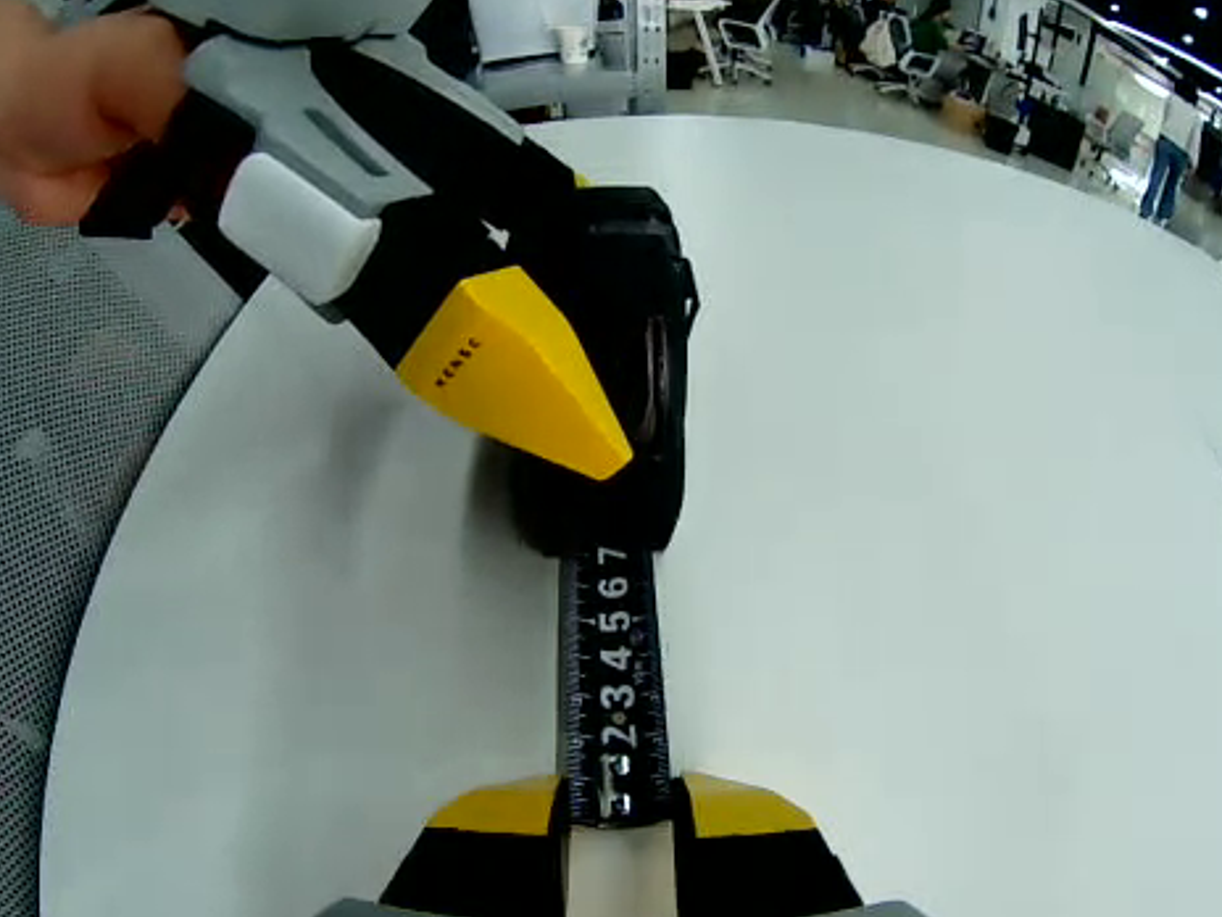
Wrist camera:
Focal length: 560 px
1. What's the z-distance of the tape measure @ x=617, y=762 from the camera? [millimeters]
about 116 millimeters
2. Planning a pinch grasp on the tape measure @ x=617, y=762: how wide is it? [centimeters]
about 2.5 centimeters
